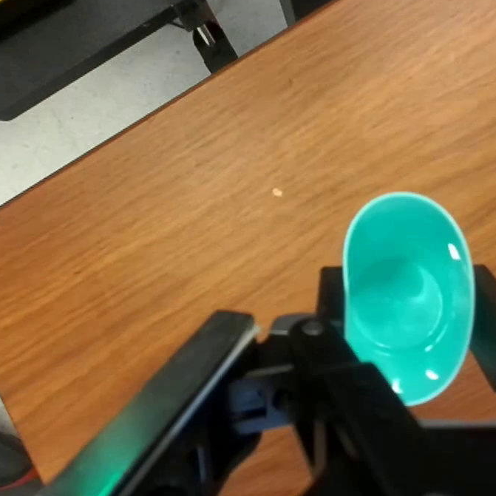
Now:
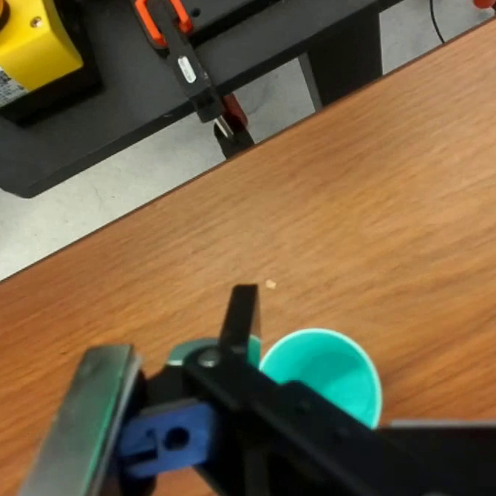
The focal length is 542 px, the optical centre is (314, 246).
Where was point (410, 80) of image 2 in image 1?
out of view
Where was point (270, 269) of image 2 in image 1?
[276, 178]
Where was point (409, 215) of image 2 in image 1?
[409, 117]
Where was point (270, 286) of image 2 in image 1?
[277, 194]
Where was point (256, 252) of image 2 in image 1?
[259, 162]
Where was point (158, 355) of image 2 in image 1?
[172, 268]
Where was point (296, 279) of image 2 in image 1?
[302, 186]
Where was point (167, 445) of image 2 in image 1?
on the gripper
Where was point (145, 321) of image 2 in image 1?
[155, 237]
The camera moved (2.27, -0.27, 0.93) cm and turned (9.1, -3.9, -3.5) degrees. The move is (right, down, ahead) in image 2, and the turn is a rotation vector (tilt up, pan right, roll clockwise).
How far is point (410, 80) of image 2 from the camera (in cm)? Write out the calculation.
Same point in image 1: out of view, so can't triangulate
Depth by eye ≈ 29.3 cm
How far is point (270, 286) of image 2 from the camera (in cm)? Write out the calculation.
Same point in image 1: (277, 194)
Lens distortion: small
Without the rotation = (277, 194) rotated by (-9.1, 3.9, 3.5) degrees = (315, 279)
Shift in x = 315 - 270 = 45 px
Pixels from centre = 315 - 314 = 1 px
Depth = (focal length × move right - pixels from centre × move ahead) / shift = (542 × 2.27 - 1 × 0.93) / 45 = (1230.34 - 0.93) / 45 = 1229.41 / 45 = 27.3 cm
